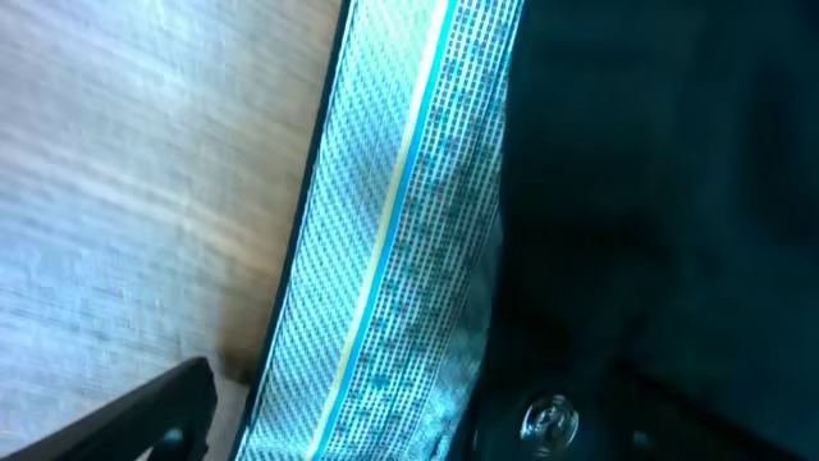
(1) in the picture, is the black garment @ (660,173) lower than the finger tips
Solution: No.
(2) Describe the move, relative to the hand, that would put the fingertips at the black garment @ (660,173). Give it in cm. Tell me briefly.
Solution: 6.5cm right, 3.9cm up and 3.0cm forward in the gripper frame.
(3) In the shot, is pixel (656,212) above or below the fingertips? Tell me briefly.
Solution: Pixel (656,212) appears above the fingertips in the shot.
